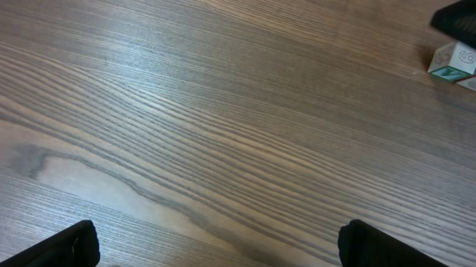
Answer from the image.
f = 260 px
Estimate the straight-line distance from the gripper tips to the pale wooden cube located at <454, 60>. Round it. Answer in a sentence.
Distance from the claw tips to the pale wooden cube located at <454, 60> is estimated at 13 inches.
